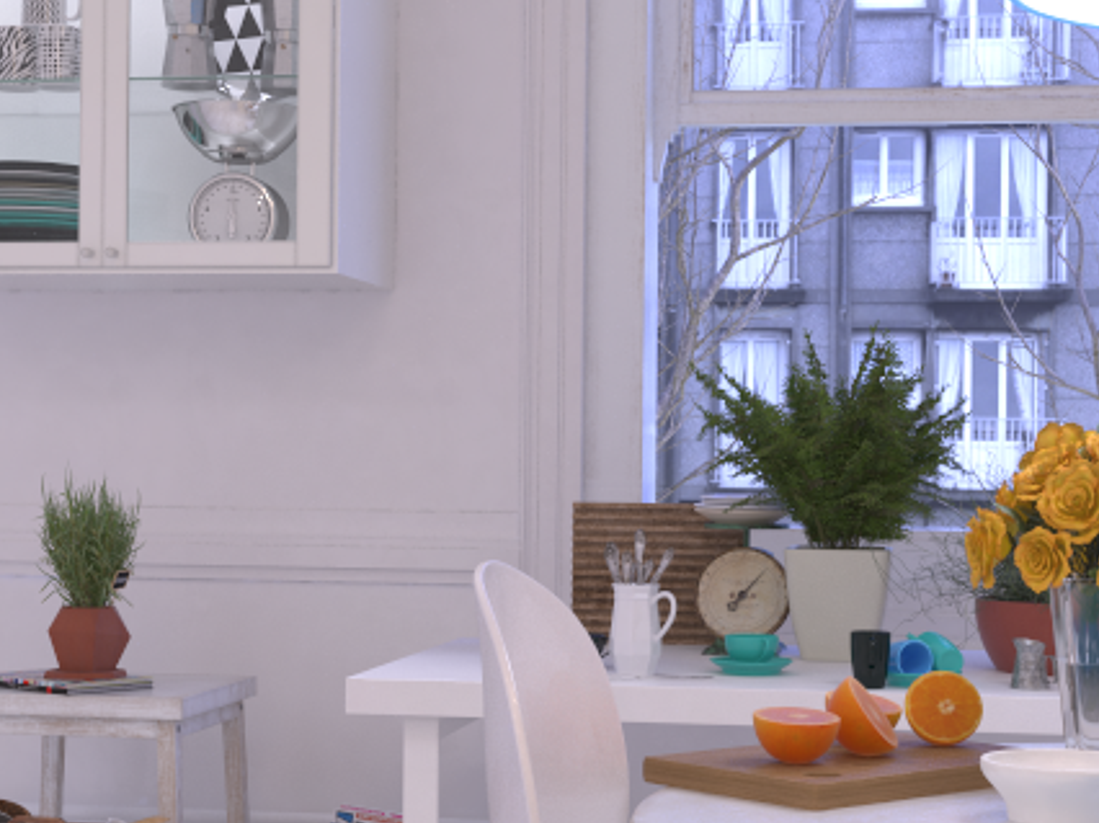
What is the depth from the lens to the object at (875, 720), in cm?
218.8
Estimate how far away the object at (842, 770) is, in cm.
216.3
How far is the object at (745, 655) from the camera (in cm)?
332.6
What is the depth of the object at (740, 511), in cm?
372.3
